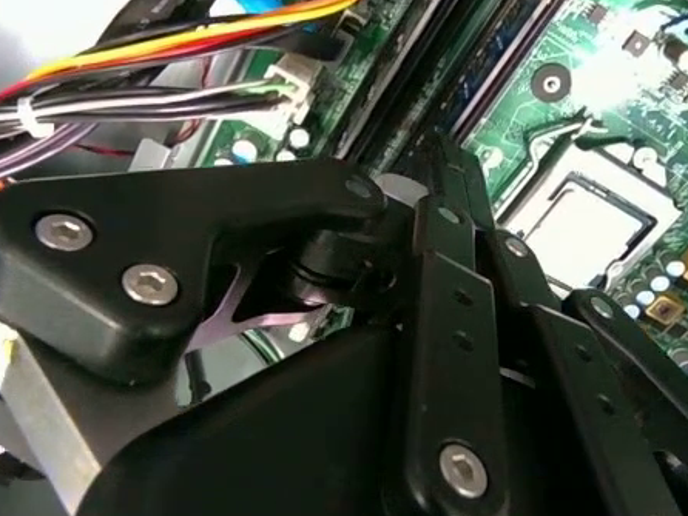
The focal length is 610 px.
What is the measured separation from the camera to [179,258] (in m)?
0.08

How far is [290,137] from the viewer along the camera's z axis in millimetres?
183

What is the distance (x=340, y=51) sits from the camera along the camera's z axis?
153 mm

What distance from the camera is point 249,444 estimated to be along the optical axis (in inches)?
2.64

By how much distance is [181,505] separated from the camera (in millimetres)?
59

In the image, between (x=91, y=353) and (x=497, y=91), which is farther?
(x=497, y=91)

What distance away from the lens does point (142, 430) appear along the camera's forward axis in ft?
0.24

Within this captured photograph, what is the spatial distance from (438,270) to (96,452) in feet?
0.18

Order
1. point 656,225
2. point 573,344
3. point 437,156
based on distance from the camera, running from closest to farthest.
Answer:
point 573,344
point 437,156
point 656,225

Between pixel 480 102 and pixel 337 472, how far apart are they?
0.13m

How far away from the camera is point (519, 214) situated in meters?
0.20

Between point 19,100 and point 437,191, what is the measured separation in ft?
0.31

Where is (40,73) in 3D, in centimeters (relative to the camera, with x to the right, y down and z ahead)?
(-6.7, -4.1, 13.9)

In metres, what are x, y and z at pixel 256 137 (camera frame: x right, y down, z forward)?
(-0.027, -0.038, 0.192)

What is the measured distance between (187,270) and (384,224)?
1.99 inches

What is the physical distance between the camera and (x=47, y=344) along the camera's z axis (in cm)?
7.6

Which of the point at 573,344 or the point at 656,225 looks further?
the point at 656,225

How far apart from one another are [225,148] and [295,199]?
3.92 inches

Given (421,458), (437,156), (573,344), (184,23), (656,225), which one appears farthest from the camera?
(656,225)

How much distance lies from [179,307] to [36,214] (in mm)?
21

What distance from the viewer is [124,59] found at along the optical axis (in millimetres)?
133

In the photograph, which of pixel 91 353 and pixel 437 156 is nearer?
pixel 91 353

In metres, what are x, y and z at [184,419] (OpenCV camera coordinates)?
(-0.017, 0.017, 0.069)
